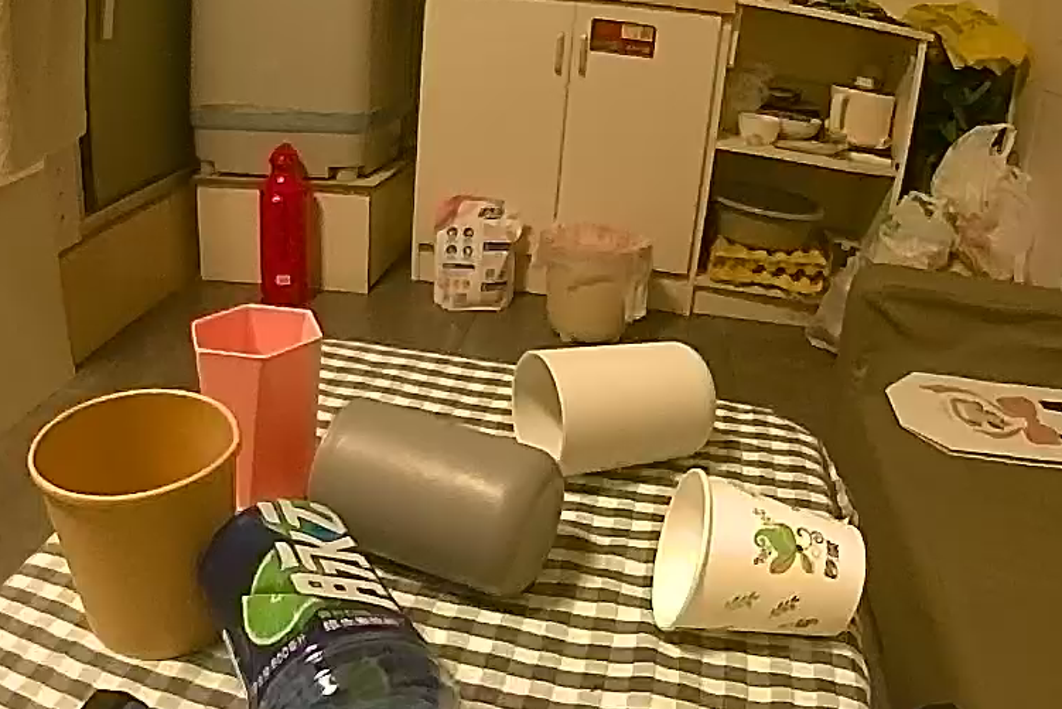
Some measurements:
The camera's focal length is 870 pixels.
**Is the brown paper cup located at 171,453 farther from the camera than the blue plastic bottle, or is it the other way around?**
the brown paper cup

**teleop here, will the white cup located at 737,562 fit between the pads at 1 inch open?**
no

**What's the depth of the white cup located at 737,562 in this frame? Don't use digits.**
fourteen inches

